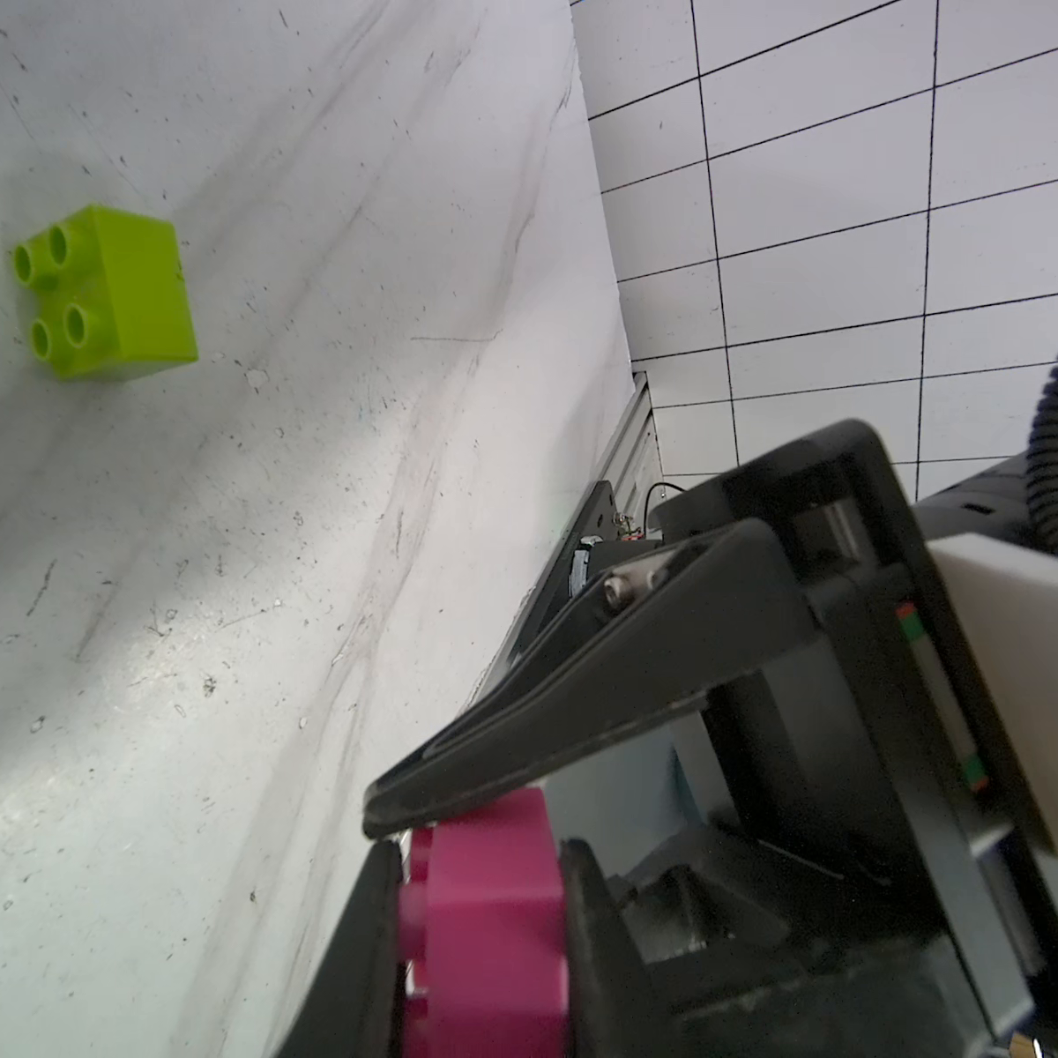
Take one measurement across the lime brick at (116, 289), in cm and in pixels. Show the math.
Actual size ≈ 3.6 cm
Edges: (36, 307), (183, 275)
Apparent size = sqrt((183 - 36)^2 + (307 - 275)^2) = 150 px
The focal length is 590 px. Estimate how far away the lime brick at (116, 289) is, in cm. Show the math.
Distance from the camera = focal length * actual size / apparent size = 590 * 3.6 / 150 = 14.2 cm
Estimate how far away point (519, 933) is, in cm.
7.9
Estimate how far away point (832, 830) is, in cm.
11.2
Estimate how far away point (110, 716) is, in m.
0.16
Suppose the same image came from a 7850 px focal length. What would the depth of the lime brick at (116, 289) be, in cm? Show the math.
Distance from the camera = focal length * actual size / apparent size = 7850 * 3.6 / 150 = 188.4 cm
